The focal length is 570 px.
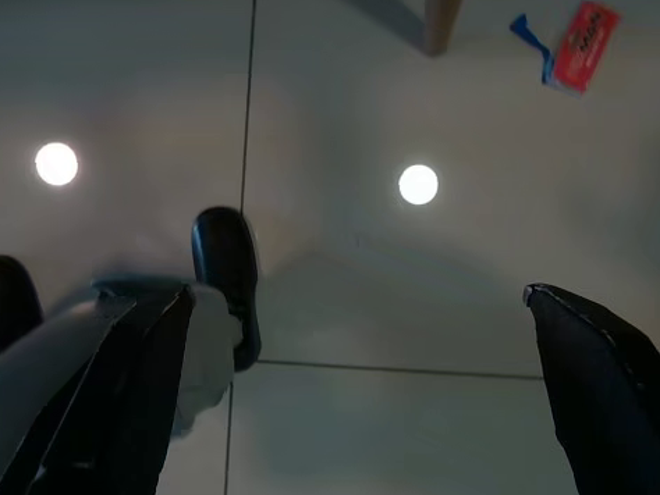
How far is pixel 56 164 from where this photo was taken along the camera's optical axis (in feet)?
2.121

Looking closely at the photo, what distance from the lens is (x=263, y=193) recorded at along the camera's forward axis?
65.6 cm

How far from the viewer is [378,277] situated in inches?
26.48

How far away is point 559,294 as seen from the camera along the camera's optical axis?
110mm

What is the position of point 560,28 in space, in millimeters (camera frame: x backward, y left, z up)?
(-638, -264, 252)

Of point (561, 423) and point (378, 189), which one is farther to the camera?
point (378, 189)

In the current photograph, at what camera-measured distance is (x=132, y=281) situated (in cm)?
66.7

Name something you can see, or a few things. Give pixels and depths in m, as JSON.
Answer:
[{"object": "red tag", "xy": [582, 29], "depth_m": 0.639}]

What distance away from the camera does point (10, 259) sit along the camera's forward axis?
65.9cm

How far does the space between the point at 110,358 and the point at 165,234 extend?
0.600 metres

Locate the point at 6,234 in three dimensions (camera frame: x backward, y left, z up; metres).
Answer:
(-0.656, 0.387, 0.016)

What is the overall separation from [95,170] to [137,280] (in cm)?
13.9

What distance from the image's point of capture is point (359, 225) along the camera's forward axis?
66.4cm

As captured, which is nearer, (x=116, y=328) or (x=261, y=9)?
(x=116, y=328)

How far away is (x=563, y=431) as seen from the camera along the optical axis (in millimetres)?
104

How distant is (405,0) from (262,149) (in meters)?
0.236

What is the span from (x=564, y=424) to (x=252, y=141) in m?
0.582
